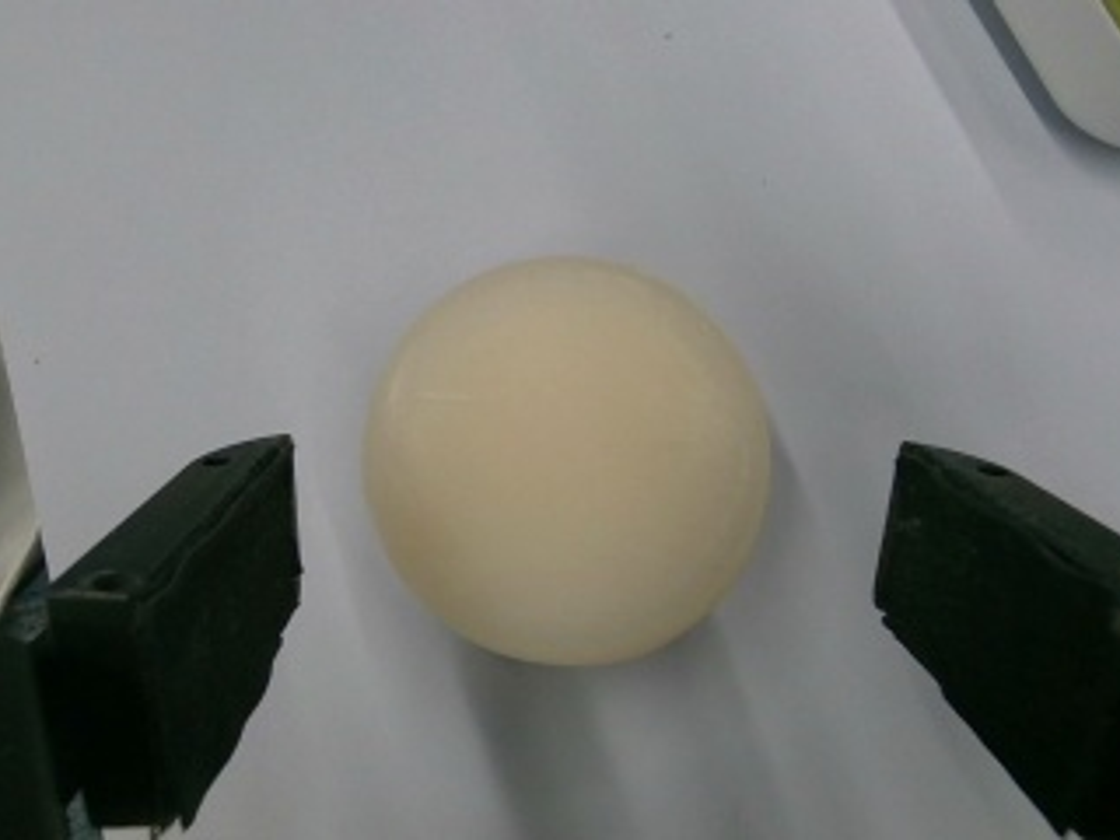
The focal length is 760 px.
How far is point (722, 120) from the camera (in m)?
0.17
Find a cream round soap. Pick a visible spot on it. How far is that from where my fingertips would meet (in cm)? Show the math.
Where the fingertips would meet: pixel (573, 463), depth ≈ 11.2 cm
Cream round soap: pixel (568, 463), depth ≈ 11.7 cm
Ahead = object depth − fingertip depth = 11.7 − 11.2 = 0.5 cm
Right of the fingertips ≈ 0.0 cm
Down from the fingertips ≈ 0.0 cm
Straight-line distance = √(ahead² + right² + down²) = √(0.5² + 0.0² + 0.0²) = 0.5 cm
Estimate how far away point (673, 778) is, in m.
0.14
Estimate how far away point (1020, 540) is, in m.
0.07
